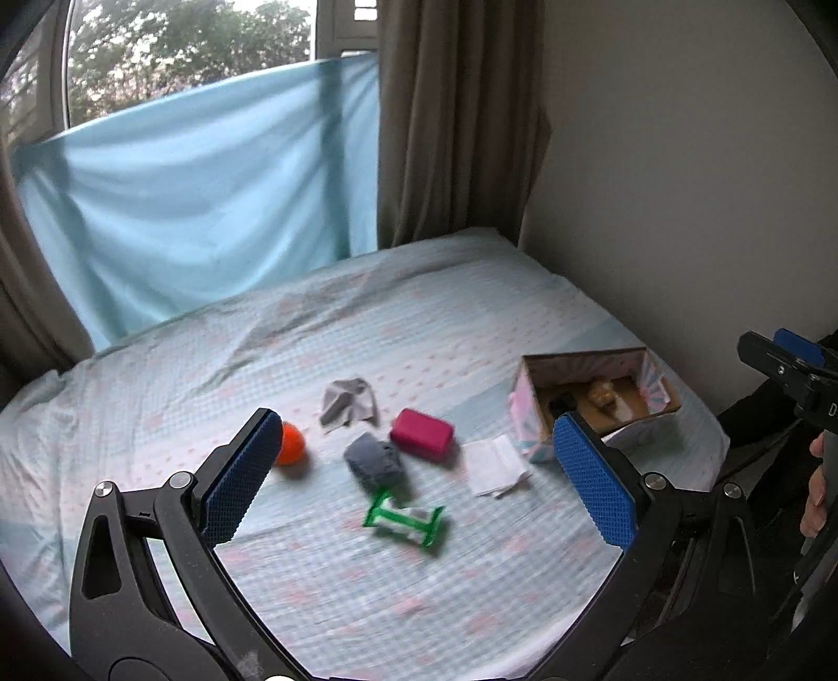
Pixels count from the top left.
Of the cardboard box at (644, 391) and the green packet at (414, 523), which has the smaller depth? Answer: The nearer one is the green packet.
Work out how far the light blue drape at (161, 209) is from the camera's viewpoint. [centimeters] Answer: I'd say 67.9 centimeters.
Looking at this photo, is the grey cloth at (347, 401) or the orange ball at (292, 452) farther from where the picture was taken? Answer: It's the grey cloth.
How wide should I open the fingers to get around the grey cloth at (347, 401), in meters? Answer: My estimate is 0.109 meters.
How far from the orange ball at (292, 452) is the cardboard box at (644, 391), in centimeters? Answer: roughly 74.4 centimeters
